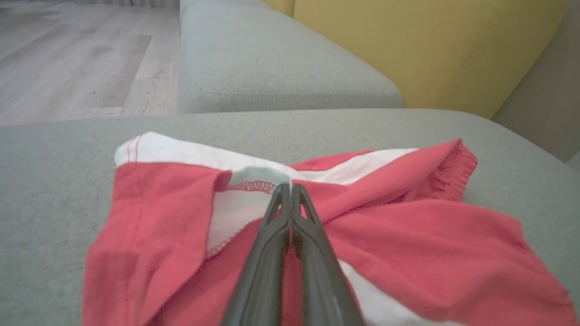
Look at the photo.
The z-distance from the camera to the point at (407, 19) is 59.8 cm.
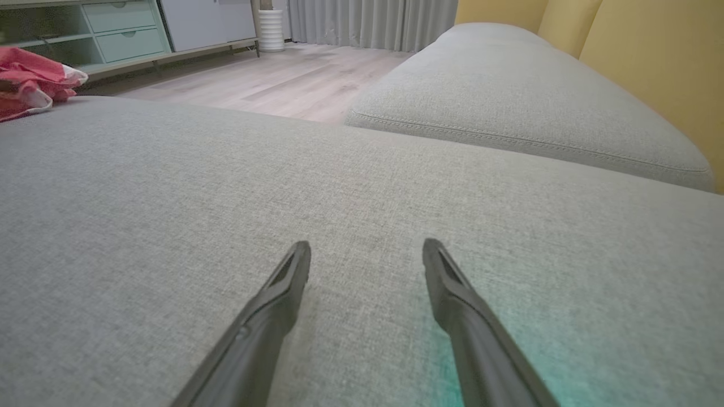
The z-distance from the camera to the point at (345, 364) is 8.6 cm.
